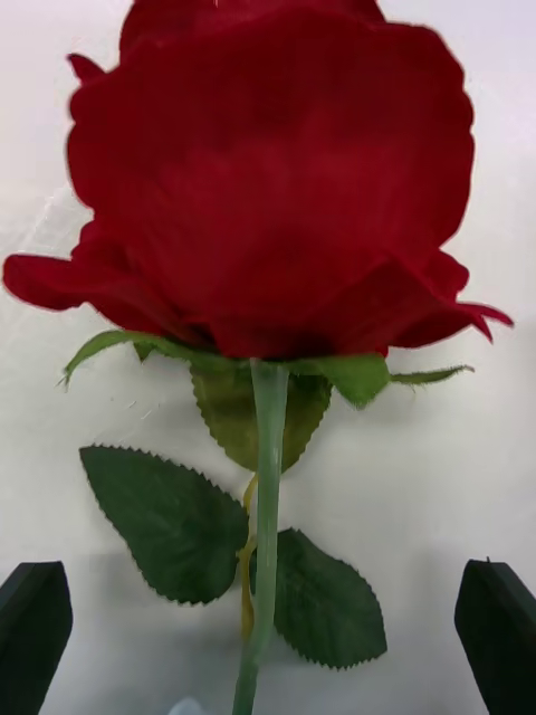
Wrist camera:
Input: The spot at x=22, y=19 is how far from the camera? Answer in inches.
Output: 4.8
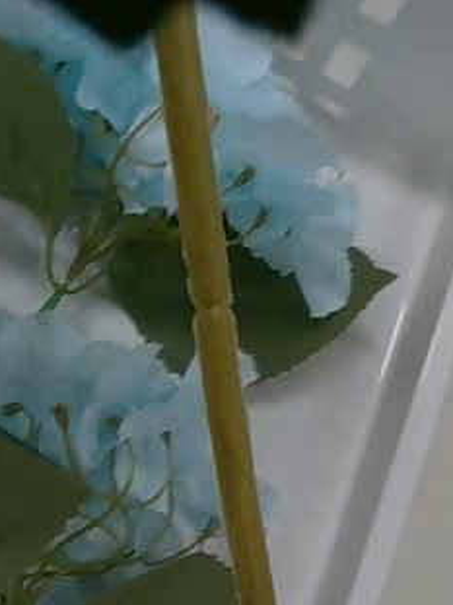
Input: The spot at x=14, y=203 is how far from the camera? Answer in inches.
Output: 12.1
